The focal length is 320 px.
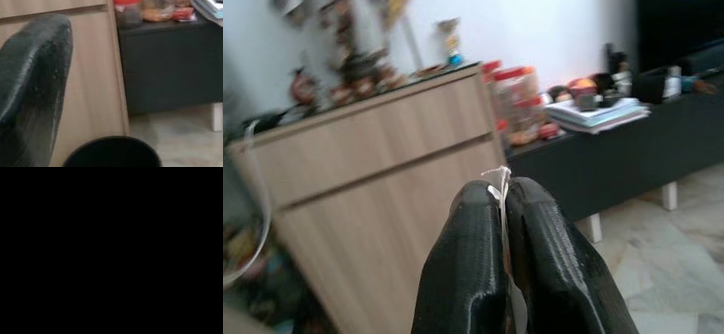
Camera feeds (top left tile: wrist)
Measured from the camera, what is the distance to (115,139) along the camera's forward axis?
1.03 meters

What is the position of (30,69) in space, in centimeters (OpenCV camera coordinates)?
(-1.7, -0.3, 6.6)

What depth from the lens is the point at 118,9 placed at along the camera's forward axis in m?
1.06

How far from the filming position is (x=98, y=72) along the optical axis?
37.73 inches

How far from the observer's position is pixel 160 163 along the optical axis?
911 mm

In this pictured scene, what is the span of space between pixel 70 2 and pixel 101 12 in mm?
90

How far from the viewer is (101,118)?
103.7 centimetres

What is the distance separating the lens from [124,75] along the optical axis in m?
1.13

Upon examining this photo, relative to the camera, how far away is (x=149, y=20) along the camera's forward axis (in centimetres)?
112.5

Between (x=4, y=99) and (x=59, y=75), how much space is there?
0.079 feet

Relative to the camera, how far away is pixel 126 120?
1052 mm

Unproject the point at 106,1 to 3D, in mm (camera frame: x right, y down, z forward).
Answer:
(-16, -223, 858)

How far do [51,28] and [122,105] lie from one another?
0.94 m

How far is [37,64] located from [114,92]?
92.7cm

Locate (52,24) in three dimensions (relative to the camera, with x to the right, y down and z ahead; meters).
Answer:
(-0.016, -0.016, 0.085)

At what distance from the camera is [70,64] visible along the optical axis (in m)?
0.10
